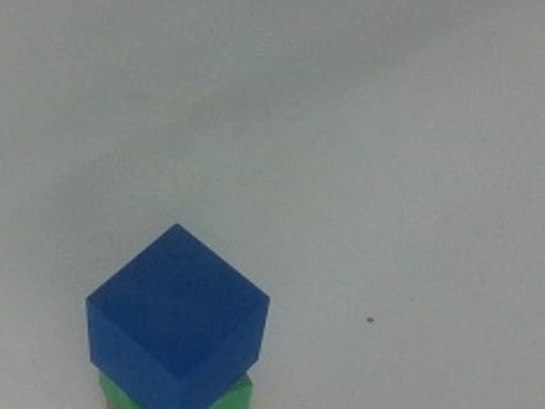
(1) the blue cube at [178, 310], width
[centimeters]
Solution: 6.4 cm.
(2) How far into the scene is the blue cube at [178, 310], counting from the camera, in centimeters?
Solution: 39.0 cm.
